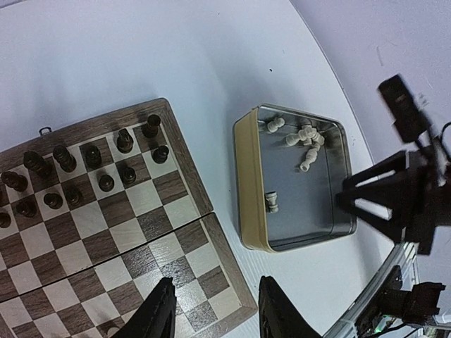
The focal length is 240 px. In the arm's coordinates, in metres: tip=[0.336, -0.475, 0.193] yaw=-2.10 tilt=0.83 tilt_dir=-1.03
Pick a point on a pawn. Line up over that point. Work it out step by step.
Pawn: at (160, 154)
Where the gripper would land: (147, 252)
Error right in the picture ≈ 0.003 m
Error up in the picture ≈ 0.097 m
Picture right, in the arm's axes = (cos(yaw), sin(yaw)) = (cos(-2.10), sin(-2.10)) = (-0.505, -0.863)
Picture up, in the arm's axes = (-sin(yaw), cos(yaw)) = (0.863, -0.505)
Move = error right × picture right + error up × picture up = 0.003 × (-0.505, -0.863) + 0.097 × (0.863, -0.505) = (0.082, -0.052) m
Target = tip + move = (0.336, -0.475) + (0.082, -0.052) = (0.418, -0.527) m
Length of the move = √(0.082² + (-0.052)²) = 0.097 m
Lined up before the move (within 0.02 m)? 0.097 ≥ 0.02, so no
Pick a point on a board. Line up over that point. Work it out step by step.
Board: at (80, 265)
Where the gripper would land: (147, 252)
Error right in the picture ≈ -0.069 m
Error up in the picture ≈ -0.018 m
Picture right, in the arm's axes = (cos(yaw), sin(yaw)) = (cos(-2.10), sin(-2.10)) = (-0.505, -0.863)
Picture up, in the arm's axes = (-sin(yaw), cos(yaw)) = (0.863, -0.505)
Move = error right × picture right + error up × picture up = -0.069 × (-0.505, -0.863) + (-0.018) × (0.863, -0.505) = (0.019, 0.069) m
Target = tip + move = (0.336, -0.475) + (0.019, 0.069) = (0.355, -0.406) m
Length of the move = √(0.019² + 0.069²) = 0.072 m
Lined up before the move (within 0.02 m)? 0.072 ≥ 0.02, so no
